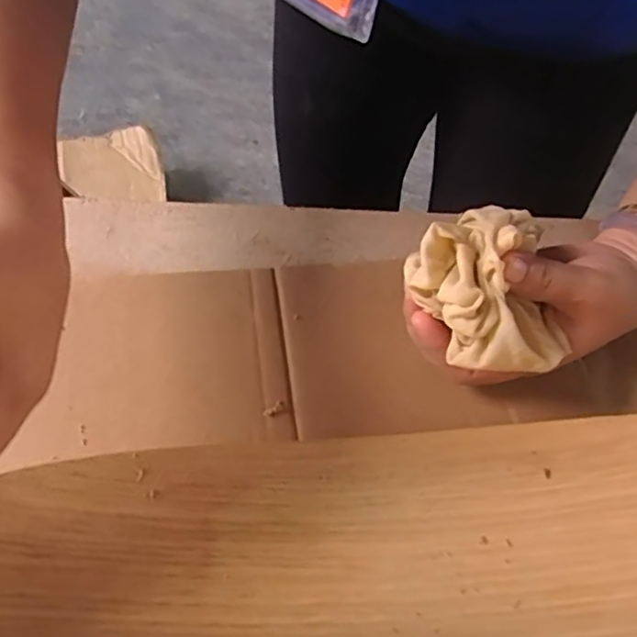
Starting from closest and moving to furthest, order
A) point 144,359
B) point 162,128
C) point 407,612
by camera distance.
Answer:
1. point 407,612
2. point 144,359
3. point 162,128

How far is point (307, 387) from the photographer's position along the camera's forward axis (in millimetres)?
338

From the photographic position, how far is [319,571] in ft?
0.853

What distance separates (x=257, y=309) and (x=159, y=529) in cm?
14.9

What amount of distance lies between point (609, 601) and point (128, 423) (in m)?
0.244

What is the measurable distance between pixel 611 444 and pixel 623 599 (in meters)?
0.080

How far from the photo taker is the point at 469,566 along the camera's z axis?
10.37 inches

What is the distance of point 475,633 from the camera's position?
24.4 centimetres

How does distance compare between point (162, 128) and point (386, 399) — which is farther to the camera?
point (162, 128)

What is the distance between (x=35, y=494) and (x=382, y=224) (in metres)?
0.279

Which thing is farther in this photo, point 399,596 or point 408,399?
point 408,399

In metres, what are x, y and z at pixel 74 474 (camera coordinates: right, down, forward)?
(-0.109, 0.070, 0.265)

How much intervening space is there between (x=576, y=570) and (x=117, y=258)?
314mm

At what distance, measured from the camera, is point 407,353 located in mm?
353

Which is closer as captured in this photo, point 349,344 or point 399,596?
point 399,596

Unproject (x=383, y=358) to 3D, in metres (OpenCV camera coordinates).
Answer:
(0.038, 0.024, 0.352)

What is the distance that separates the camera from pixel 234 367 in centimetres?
34.4

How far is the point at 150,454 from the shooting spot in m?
0.283

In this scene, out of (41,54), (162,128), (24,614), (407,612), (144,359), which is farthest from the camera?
(162,128)

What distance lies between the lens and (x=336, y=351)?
35.3 cm

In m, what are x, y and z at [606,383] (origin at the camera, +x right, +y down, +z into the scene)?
(0.174, 0.039, 0.357)

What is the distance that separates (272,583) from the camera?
252 millimetres

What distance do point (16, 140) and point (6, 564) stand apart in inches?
6.82
